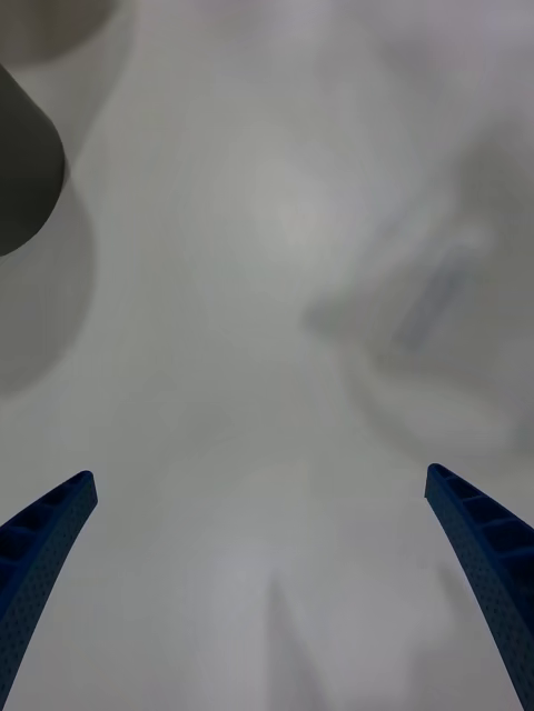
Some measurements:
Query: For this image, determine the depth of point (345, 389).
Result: Point (345, 389) sits about 31.4 centimeters away.
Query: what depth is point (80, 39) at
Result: Maybe 39.1 centimeters.
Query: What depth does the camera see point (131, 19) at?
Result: Point (131, 19) sits about 38.2 centimeters away.
